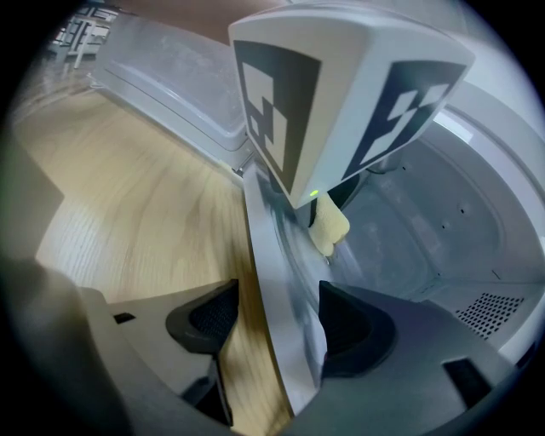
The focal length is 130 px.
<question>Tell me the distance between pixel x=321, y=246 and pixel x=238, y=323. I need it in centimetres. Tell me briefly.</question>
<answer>About 12.2 cm, straight-line.</answer>
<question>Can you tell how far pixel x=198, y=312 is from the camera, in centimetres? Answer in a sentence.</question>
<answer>It's 4.0 cm away.</answer>
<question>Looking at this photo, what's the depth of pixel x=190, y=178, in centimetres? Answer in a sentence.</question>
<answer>The depth is 13.8 cm.</answer>
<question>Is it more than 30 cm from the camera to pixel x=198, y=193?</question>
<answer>Nope.</answer>
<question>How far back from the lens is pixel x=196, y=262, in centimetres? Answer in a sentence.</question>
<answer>Pixel x=196, y=262 sits about 9.5 cm away.</answer>
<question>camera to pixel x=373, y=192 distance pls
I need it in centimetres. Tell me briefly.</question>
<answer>Close to 28.3 cm.</answer>
